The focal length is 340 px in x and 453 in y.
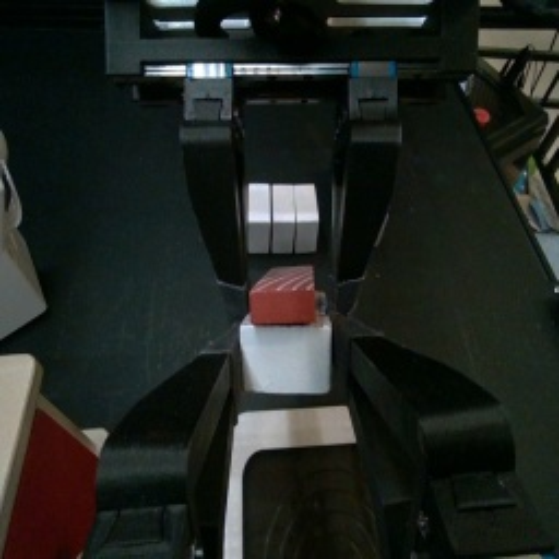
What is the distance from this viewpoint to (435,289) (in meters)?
0.325

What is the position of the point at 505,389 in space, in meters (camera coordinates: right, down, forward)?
(0.188, 0.067, 0.284)

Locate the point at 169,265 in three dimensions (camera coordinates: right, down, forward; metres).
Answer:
(-0.106, -0.012, 0.326)

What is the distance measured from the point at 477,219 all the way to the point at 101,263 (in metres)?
0.386

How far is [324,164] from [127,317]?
0.809ft

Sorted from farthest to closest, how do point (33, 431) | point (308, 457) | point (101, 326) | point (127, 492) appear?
point (101, 326)
point (308, 457)
point (33, 431)
point (127, 492)

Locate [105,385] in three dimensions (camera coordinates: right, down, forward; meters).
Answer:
(-0.140, 0.062, 0.273)

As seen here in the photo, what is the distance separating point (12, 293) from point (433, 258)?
1.221 feet

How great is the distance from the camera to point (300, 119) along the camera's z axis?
43.6 cm

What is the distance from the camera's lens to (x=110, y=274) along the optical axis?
0.319 m

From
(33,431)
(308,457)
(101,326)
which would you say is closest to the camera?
(33,431)

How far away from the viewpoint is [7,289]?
0.262 metres

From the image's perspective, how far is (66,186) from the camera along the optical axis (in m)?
0.363

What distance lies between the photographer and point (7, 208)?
235mm

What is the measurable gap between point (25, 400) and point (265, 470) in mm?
141

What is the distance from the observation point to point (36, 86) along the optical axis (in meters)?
0.436

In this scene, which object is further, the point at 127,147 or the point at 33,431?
the point at 127,147

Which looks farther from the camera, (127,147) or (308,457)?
(127,147)

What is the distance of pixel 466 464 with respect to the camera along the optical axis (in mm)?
72

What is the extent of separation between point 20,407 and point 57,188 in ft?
0.853

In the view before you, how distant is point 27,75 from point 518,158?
3.133ft

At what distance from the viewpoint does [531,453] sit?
0.262 metres

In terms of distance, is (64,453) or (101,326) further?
(101,326)
